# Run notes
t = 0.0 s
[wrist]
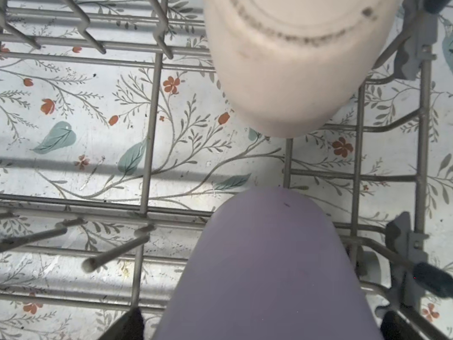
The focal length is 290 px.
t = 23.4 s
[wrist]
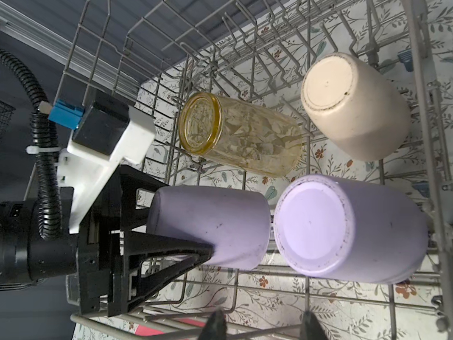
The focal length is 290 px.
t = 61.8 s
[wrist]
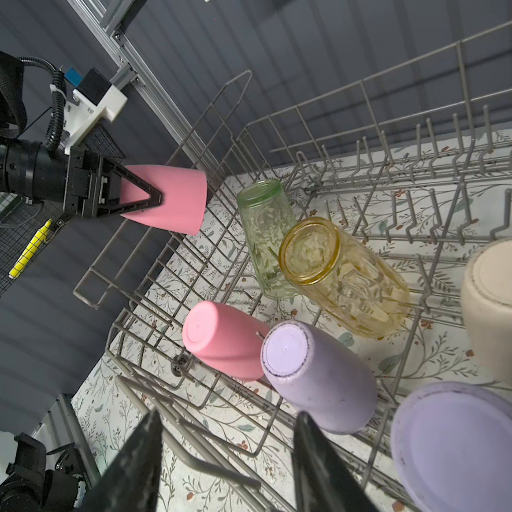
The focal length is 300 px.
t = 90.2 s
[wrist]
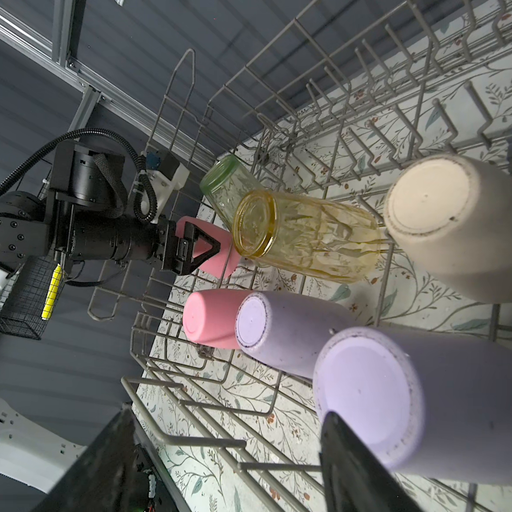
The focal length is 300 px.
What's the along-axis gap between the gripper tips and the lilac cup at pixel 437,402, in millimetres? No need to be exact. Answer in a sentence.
The lilac cup at pixel 437,402 lies ahead of the gripper tips, along the gripper axis, by 19 mm.
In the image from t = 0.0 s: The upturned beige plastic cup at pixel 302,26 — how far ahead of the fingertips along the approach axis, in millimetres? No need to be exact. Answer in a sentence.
The forward offset of the upturned beige plastic cup at pixel 302,26 from the gripper's fingertips along the approach axis is 16 mm.
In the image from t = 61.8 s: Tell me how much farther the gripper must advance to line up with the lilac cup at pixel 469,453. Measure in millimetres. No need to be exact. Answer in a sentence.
Along the tool axis, the lilac cup at pixel 469,453 sits beyond the tool tip by 18 mm.
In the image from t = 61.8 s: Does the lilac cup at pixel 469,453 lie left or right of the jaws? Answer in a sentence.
Measured against the claw, the lilac cup at pixel 469,453 lies right.
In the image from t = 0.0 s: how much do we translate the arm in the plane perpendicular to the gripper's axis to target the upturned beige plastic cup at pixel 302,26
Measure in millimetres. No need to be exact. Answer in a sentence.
Lining up the fingers on the upturned beige plastic cup at pixel 302,26 means moving them 11 mm right and 84 mm up.
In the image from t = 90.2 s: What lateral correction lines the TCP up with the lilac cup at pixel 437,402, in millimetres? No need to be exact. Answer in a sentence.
The TCP must translate sideways to align with the lilac cup at pixel 437,402, by 86 mm right.
